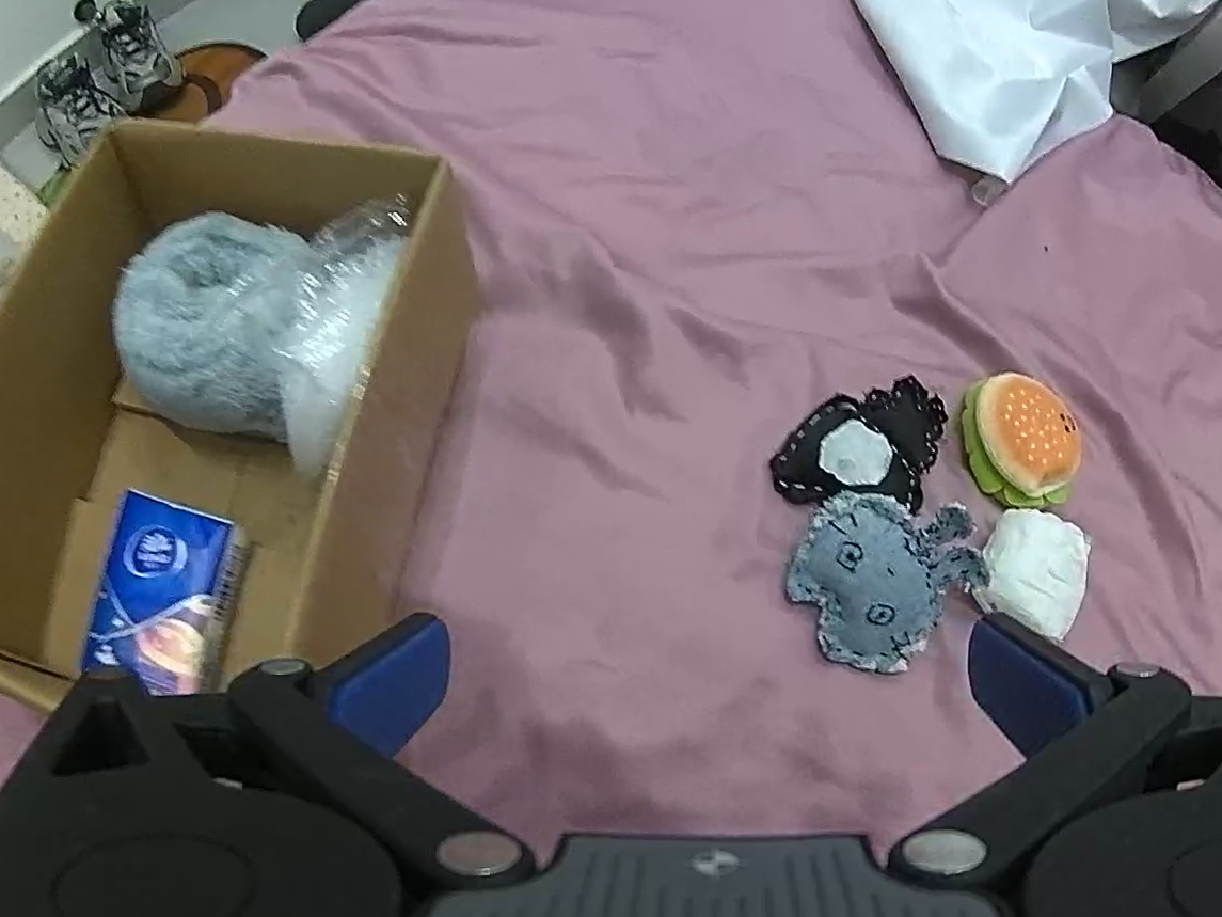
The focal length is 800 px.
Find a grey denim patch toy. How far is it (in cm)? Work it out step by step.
Pixel: (877, 568)
Edge pixels: (875, 672), (896, 500)
Size in the image = sqrt((896 - 875)^2 + (672 - 500)^2) = 173 px
True size: about 6.2 cm
Depth = focal length * true size / size in the image = 800 * 6.2 / 173 = 28.7 cm
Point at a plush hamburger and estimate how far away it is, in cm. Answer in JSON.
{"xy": [1019, 428], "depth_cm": 30.2}
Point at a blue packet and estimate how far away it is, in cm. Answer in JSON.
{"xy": [172, 564], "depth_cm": 21.8}
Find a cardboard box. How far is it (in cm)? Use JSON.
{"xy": [41, 443], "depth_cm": 21.1}
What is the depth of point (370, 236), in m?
0.23
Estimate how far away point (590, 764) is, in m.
0.24
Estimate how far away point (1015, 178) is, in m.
0.40
